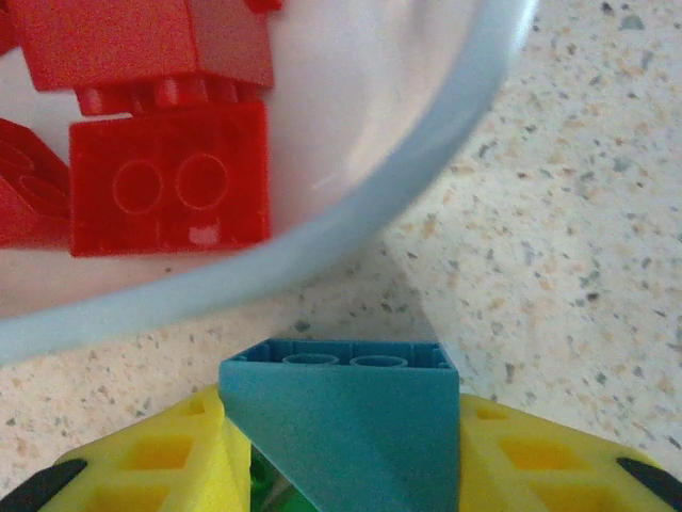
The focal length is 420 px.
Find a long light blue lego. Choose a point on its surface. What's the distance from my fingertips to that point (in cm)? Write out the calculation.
Where the fingertips would meet: at (348, 415), depth ≈ 9.3 cm
Long light blue lego: at (356, 420), depth ≈ 7.8 cm
Ahead = object depth - fingertip depth = 7.8 - 9.3 = -1.5 cm
Right of the fingertips ≈ 0.1 cm
Down from the fingertips ≈ -0.4 cm
Straight-line distance = sqrt(ahead^2 + right^2 + down^2) = sqrt((-1.5)^2 + 0.1^2 + (-0.4)^2) = 1.6 cm
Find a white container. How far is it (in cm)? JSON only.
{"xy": [387, 82], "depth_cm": 11.2}
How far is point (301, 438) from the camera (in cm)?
7.9
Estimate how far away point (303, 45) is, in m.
0.115
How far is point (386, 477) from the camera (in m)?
0.078
